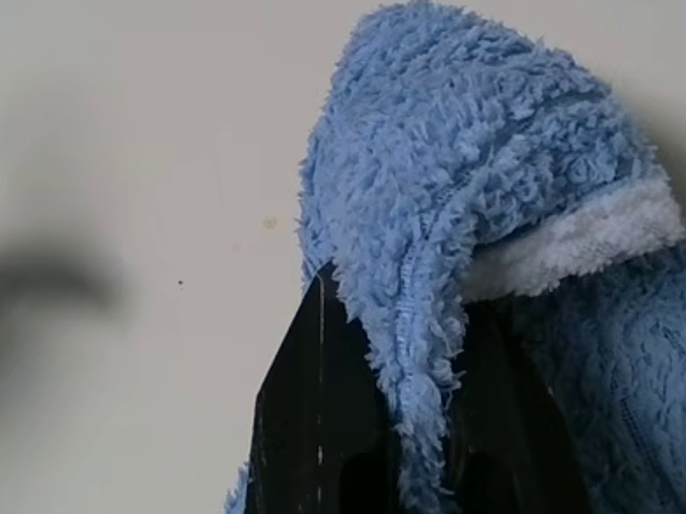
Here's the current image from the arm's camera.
(1) Tell me the distance between point (426, 215) and point (644, 488).
(a) 52 mm
(b) 33 mm
Solution: (a)
(2) Depth reading at point (445, 135)?
(a) 43 mm
(b) 439 mm
(c) 202 mm
(d) 93 mm
Solution: (d)
(3) Let me know the depth of point (566, 502).
(a) 73 mm
(b) 51 mm
Solution: (a)
(4) Camera distance of point (601, 296)?
(a) 109 mm
(b) 75 mm
Solution: (a)
(5) At what distance from the camera does point (466, 207) appear?
(a) 59 mm
(b) 88 mm
Solution: (b)
(6) i need the depth for point (426, 215)
(a) 90 mm
(b) 36 mm
(c) 57 mm
(d) 141 mm
Solution: (a)
(7) Estimate the distance from the camera to point (389, 399).
(a) 178 mm
(b) 86 mm
(c) 59 mm
(d) 124 mm
Solution: (b)
